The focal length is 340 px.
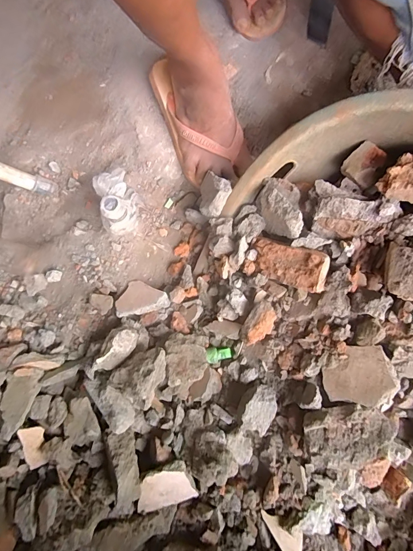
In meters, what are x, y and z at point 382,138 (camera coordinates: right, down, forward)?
(0.214, -0.168, 0.402)

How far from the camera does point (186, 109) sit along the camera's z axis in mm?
475

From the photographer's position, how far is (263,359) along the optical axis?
1.438 ft

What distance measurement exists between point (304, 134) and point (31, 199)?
0.393 meters

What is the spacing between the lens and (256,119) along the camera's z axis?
0.535 meters

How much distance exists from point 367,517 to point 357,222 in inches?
13.73

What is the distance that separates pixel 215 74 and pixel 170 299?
0.303 metres

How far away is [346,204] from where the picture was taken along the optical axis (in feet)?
1.276

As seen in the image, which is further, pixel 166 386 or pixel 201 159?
pixel 201 159

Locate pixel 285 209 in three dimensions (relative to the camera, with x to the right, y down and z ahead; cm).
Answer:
(9.7, -8.2, 40.6)

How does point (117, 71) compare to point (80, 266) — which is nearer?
point (80, 266)

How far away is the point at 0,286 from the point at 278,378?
410 millimetres

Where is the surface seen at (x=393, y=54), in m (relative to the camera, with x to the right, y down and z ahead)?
(0.217, -0.256, 0.379)

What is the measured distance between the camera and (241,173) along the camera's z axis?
0.510 metres

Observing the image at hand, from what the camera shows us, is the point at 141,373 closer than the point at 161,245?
Yes

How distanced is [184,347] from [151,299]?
7.7cm

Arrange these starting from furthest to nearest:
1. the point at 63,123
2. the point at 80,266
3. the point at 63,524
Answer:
the point at 63,123 > the point at 80,266 > the point at 63,524

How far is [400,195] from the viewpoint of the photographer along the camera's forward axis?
0.382 m

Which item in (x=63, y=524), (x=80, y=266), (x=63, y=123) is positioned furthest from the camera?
(x=63, y=123)

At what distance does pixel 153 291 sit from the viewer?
1.492 ft

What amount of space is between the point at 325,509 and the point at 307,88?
0.574m

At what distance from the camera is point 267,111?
1.748 ft

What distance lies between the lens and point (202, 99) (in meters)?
0.451
